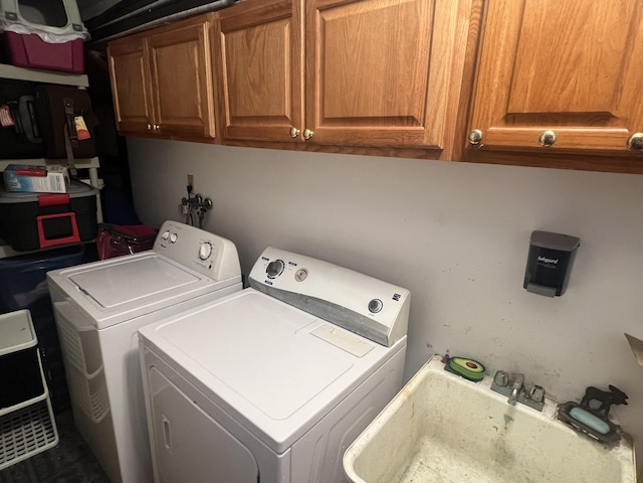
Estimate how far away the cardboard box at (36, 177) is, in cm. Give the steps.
Edges: (3, 178), (69, 180)
True span ~ 33.3 cm
Span in the image = sqrt((69 - 3)**2 + (180 - 178)**2) = 66 px
Focal length ~ 360 px
Distance from the camera = focal length * true span / span in the image = 360 * 33.3 / 66 = 181.6 cm
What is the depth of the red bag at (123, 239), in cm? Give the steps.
Edges: (95, 241), (154, 241)
True span ~ 34.3 cm
Span in the image = 154 - 95 = 59 px
Distance from the camera = focal length * true span / span in the image = 360 * 34.3 / 59 = 209.3 cm
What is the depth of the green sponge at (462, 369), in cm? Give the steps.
Edges: (445, 360), (484, 375)
True span ~ 14.5 cm
Span in the image = sqrt((484 - 445)**2 + (375 - 360)**2) = 42 px
Distance from the camera = focal length * true span / span in the image = 360 * 14.5 / 42 = 124.3 cm
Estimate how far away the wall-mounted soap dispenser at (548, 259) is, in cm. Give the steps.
Edges: (557, 232), (545, 295)
True span ~ 17.8 cm
Span in the image = sqrt((557 - 545)**2 + (295 - 232)**2) = 64 px
Distance from the camera = focal length * true span / span in the image = 360 * 17.8 / 64 = 100.1 cm
